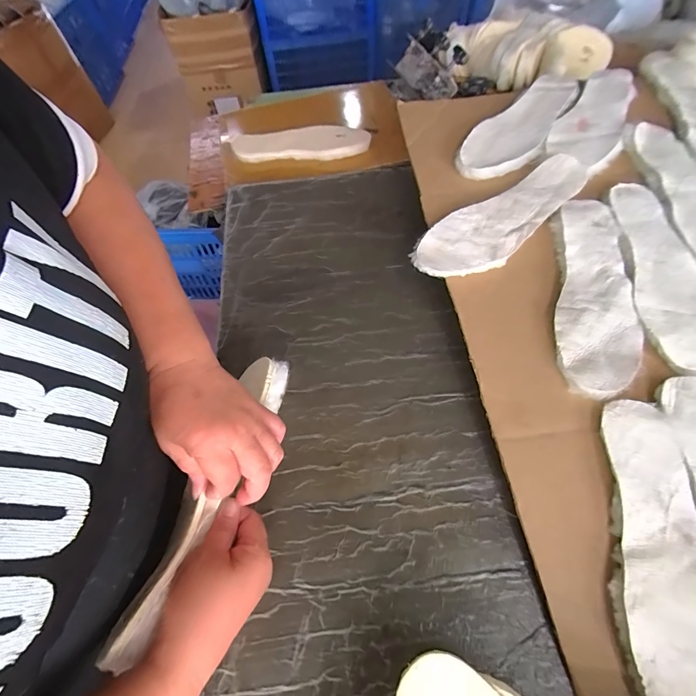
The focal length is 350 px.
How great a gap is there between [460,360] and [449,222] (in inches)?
7.46

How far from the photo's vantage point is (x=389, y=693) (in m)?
0.290

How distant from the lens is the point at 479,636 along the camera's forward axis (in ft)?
1.011

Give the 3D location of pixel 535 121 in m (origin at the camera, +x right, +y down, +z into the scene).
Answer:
(0.295, -0.355, 0.555)

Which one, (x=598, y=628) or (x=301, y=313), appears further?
(x=301, y=313)

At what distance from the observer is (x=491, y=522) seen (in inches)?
13.96

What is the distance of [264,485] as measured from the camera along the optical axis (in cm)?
29.3

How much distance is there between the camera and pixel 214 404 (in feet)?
0.942

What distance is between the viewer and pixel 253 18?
193.0cm

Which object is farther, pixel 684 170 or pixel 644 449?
pixel 684 170

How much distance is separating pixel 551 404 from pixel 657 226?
0.972ft

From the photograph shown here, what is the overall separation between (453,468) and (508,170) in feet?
1.407

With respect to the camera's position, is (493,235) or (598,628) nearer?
(598,628)

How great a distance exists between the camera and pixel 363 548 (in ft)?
1.139

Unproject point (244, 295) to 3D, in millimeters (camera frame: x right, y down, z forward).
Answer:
(-150, -76, 514)

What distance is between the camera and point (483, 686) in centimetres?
24.5

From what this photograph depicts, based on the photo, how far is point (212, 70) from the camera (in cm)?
198.5

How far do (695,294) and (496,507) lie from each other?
35.2cm

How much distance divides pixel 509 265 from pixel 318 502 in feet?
1.230

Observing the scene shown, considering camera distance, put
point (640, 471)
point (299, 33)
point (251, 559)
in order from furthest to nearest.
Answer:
point (299, 33), point (640, 471), point (251, 559)

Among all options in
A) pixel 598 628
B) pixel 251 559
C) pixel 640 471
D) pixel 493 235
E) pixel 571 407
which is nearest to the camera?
pixel 251 559

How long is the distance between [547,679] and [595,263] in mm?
438

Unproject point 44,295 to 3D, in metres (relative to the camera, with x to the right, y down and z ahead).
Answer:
(-0.151, -0.026, 0.176)
